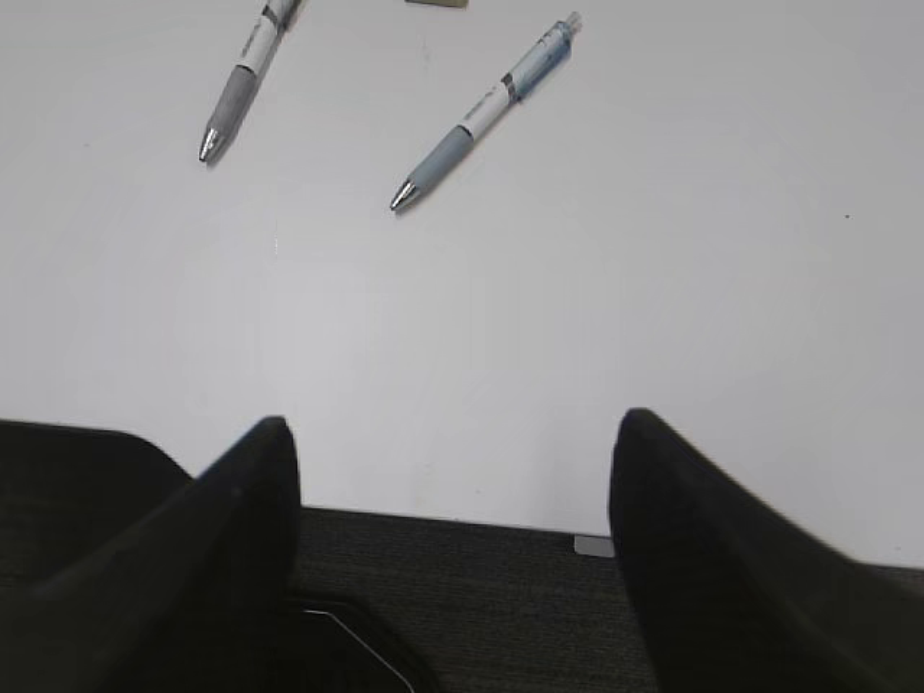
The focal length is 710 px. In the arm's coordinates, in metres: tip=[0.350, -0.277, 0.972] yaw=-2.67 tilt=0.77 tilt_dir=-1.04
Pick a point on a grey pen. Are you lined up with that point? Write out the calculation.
Grey pen: pixel (553, 46)
Going straight down, the gripper lands at: (476, 529)
Error right in the picture ≈ 0.044 m
Error up in the picture ≈ 0.236 m
Picture right, in the arm's axes = (cos(yaw), sin(yaw)) = (cos(-2.67), sin(-2.67)) = (-0.891, -0.454)
Picture up, in the arm's axes = (-sin(yaw), cos(yaw)) = (0.454, -0.891)
Move = error right × picture right + error up × picture up = 0.044 × (-0.891, -0.454) + 0.236 × (0.454, -0.891) = (0.068, -0.230) m
Target = tip + move = (0.350, -0.277) + (0.068, -0.230) = (0.418, -0.507) m
Length of the move = √(0.068² + (-0.230)²) = 0.240 m
Lined up (within 0.02 m)? 0.240 ≥ 0.02, so no
